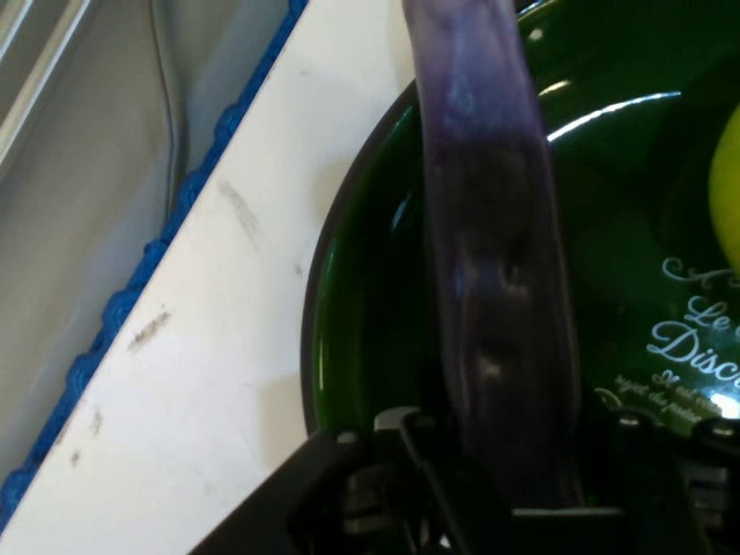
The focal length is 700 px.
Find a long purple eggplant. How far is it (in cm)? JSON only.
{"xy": [490, 267], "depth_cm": 15.4}
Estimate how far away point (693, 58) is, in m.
0.20
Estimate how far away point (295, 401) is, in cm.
23.7
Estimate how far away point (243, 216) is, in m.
0.24
